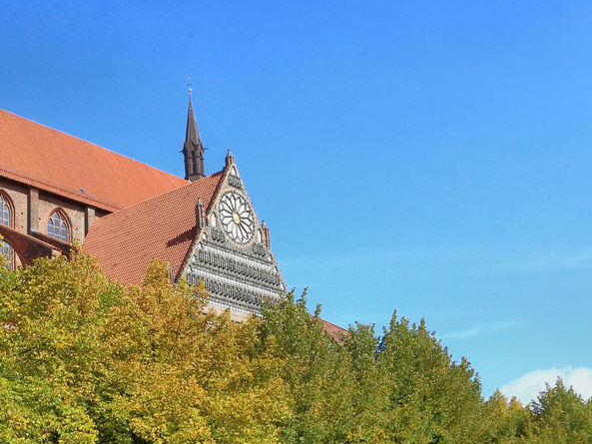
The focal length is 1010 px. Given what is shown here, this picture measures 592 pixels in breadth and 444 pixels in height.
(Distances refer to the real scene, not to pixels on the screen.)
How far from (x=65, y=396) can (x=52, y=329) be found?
133cm

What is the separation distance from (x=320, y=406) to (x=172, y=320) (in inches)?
192

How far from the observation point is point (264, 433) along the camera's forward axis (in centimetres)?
2118

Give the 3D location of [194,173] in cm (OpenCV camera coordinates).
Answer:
(-670, -318, 6631)

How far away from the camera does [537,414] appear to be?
4742 cm

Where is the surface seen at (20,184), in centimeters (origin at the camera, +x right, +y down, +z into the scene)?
(-1405, -199, 5054)

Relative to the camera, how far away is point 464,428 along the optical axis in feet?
94.4

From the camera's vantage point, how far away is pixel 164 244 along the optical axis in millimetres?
49114

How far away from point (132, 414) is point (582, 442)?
2632 cm

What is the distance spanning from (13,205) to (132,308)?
102ft

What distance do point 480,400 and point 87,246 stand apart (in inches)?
1013

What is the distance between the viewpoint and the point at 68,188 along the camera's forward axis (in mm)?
53898

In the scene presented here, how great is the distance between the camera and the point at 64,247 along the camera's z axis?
49203mm

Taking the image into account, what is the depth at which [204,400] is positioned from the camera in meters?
18.9

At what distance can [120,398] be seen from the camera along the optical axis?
732 inches

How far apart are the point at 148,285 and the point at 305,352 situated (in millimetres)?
6557

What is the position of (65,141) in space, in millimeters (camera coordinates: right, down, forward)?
(-13566, -4812, 58788)

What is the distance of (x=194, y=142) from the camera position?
219 feet
